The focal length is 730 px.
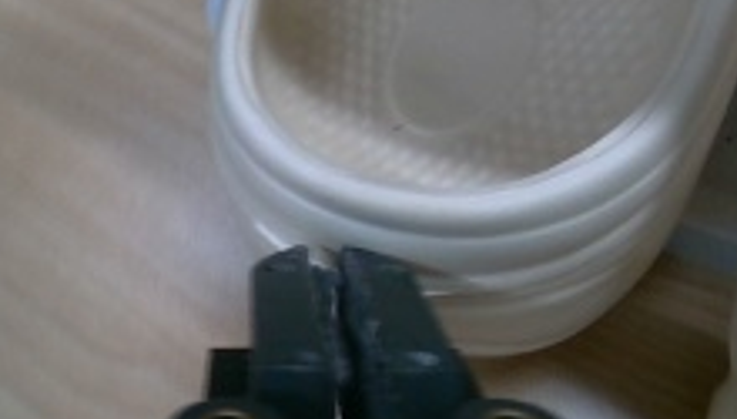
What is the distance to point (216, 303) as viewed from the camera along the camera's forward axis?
0.163 metres

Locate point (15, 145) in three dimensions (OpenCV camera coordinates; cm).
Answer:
(-9.8, -1.8, 19.3)

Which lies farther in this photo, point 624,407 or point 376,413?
point 624,407

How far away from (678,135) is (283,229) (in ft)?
0.187

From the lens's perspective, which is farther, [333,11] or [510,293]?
[333,11]

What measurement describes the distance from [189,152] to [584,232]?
0.113 m

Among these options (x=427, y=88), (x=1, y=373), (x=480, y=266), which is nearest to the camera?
(x=480, y=266)

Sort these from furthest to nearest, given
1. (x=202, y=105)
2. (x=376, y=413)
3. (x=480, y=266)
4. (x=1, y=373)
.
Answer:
1. (x=202, y=105)
2. (x=1, y=373)
3. (x=480, y=266)
4. (x=376, y=413)

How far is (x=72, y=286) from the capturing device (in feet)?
0.555

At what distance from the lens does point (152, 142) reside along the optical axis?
18.8cm

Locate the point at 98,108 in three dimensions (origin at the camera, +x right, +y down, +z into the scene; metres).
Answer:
(-0.075, -0.028, 0.196)

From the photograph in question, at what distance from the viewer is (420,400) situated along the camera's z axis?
0.076 m

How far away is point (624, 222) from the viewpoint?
10.3cm

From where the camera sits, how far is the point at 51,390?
15.7 cm

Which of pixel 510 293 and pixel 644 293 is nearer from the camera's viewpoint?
pixel 510 293

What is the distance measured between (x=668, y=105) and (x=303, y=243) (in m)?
0.054

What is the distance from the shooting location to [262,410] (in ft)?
0.234

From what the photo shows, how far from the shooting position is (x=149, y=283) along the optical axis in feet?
0.549

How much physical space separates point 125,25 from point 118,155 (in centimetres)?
4.6

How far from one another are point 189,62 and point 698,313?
0.138 meters

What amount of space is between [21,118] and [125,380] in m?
0.088

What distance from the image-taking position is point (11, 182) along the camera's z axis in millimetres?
187

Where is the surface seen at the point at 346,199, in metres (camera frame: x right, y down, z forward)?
(-0.003, -0.001, 0.101)
